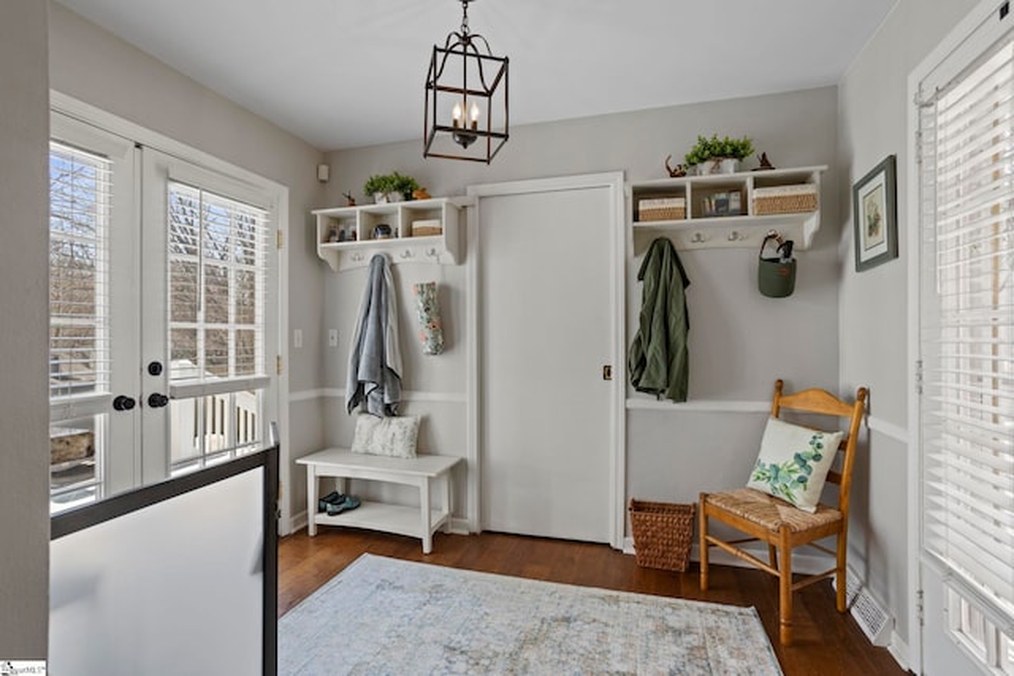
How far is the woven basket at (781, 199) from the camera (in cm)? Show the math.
Edges: (752, 202), (818, 197)
Real size ≈ 31.7 cm
Size in pixels = √((818 − 752)² + (202 − 197)²) = 66 px
Focal length ≈ 500 px
Depth = focal length × real size ÷ size in pixels = 500 × 31.7 ÷ 66 = 240.2 cm
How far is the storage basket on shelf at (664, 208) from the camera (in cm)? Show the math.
Edges: (637, 211), (685, 208)
Real size ≈ 24.8 cm
Size in pixels = √((685 − 637)² + (211 − 208)²) = 48 px
Depth = focal length × real size ÷ size in pixels = 500 × 24.8 ÷ 48 = 258.3 cm
